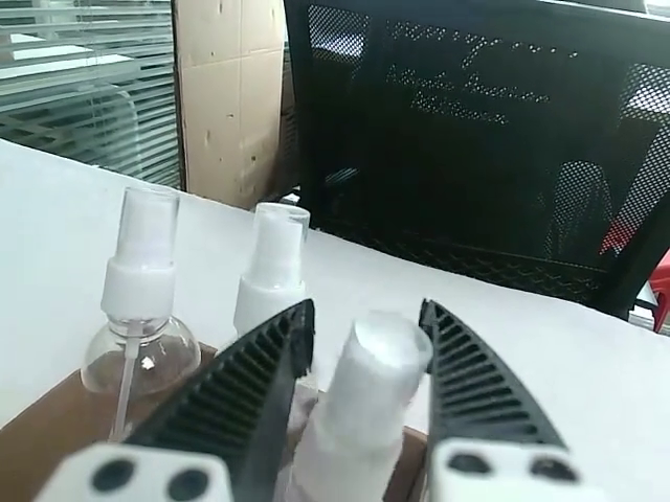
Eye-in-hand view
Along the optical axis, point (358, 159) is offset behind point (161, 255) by 15.6 inches.
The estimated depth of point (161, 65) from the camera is 43.3 inches.
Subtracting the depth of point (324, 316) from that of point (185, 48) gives 25.6 inches.
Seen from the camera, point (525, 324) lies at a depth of 13.9 inches.
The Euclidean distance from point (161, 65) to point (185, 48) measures 5.6 inches.
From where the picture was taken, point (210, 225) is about 17.1 inches away.
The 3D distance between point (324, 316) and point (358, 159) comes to 10.8 inches.
